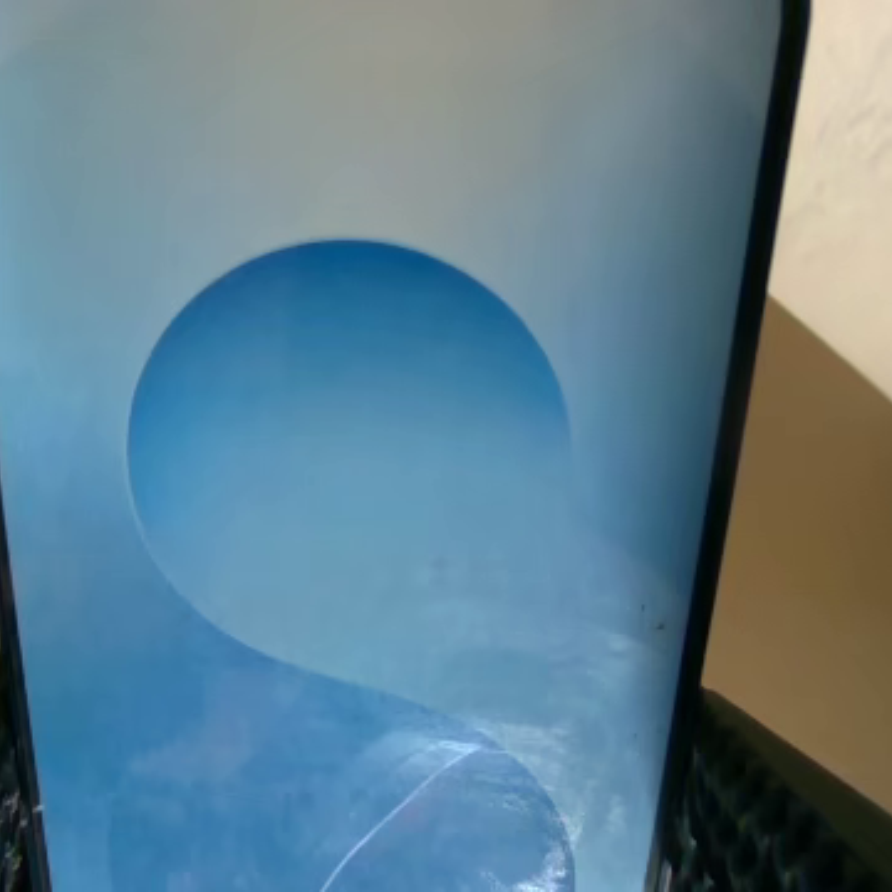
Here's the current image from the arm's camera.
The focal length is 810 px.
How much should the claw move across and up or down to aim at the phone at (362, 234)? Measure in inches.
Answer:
right 0.1 inches / up 2.2 inches
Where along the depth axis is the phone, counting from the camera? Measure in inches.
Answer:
approx. 2.9 inches
